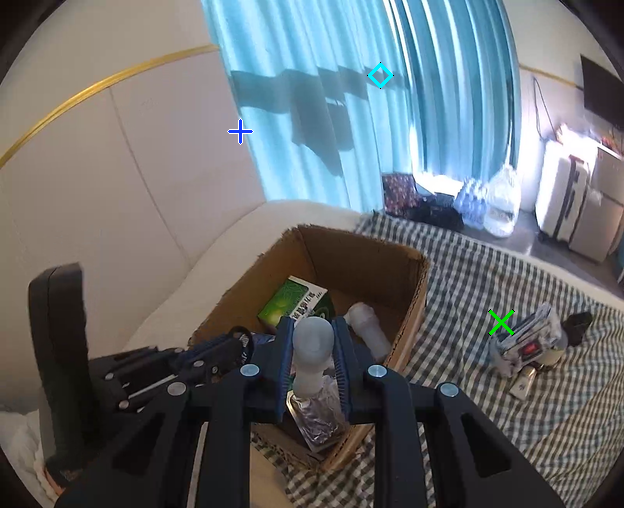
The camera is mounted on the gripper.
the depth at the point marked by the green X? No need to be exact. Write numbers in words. thirty centimetres
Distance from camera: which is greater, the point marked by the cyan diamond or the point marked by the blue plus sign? the point marked by the cyan diamond
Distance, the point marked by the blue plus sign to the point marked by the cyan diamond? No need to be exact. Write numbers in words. one hundred twenty-one centimetres
